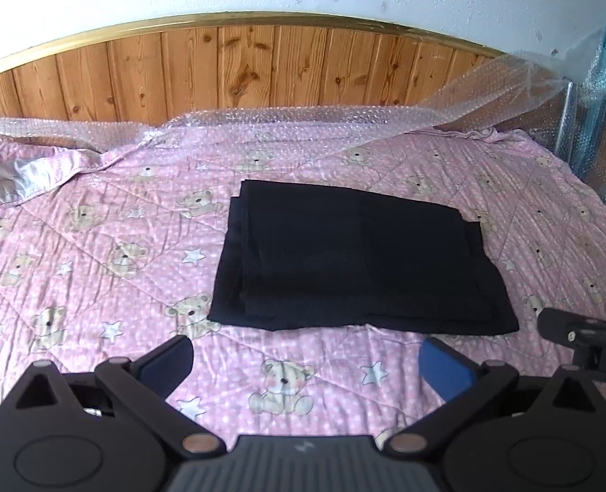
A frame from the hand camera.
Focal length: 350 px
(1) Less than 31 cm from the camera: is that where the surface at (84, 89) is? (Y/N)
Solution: N.
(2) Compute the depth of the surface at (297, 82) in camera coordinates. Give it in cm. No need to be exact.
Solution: The depth is 55 cm.
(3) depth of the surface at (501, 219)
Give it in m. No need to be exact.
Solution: The surface at (501, 219) sits about 0.51 m away.
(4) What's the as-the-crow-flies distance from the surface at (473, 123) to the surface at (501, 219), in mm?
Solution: Around 298 mm.
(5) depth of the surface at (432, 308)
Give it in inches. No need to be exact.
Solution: Its depth is about 14 in.
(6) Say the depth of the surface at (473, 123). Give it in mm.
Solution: 686 mm from the camera.
